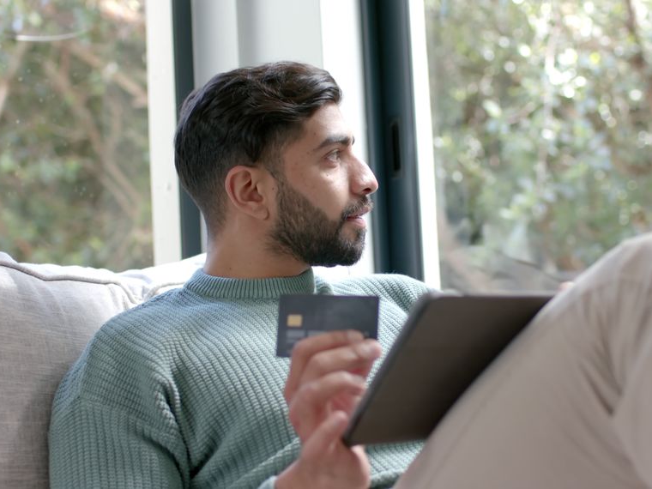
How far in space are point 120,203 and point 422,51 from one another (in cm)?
93

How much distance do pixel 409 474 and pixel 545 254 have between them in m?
1.71

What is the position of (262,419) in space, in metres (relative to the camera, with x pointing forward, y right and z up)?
(1.34, -0.09, -0.25)

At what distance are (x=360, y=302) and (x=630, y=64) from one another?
1.77 meters

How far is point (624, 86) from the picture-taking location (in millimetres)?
2510

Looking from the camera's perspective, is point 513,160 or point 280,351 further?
point 513,160

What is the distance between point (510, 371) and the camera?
3.01ft

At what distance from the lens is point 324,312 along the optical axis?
39.7 inches

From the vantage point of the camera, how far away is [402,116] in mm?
2526

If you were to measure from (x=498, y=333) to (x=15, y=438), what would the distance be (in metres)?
0.69

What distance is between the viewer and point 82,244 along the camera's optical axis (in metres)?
2.50

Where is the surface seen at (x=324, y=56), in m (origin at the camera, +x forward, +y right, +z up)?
(2.39, 0.00, 0.48)

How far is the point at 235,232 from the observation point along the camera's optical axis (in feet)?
5.36

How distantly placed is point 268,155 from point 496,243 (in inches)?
47.4

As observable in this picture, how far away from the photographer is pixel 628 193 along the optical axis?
249cm

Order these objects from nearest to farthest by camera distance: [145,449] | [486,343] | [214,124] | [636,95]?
[486,343]
[145,449]
[214,124]
[636,95]

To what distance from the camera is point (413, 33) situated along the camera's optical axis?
2543 mm

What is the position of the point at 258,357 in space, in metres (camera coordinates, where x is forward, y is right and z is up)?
(1.42, -0.10, -0.17)

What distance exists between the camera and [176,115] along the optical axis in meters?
2.55

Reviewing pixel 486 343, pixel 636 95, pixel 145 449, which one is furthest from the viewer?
pixel 636 95

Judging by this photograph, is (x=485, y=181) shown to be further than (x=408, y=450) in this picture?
Yes

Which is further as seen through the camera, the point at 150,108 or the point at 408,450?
the point at 150,108

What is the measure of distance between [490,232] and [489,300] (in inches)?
71.3
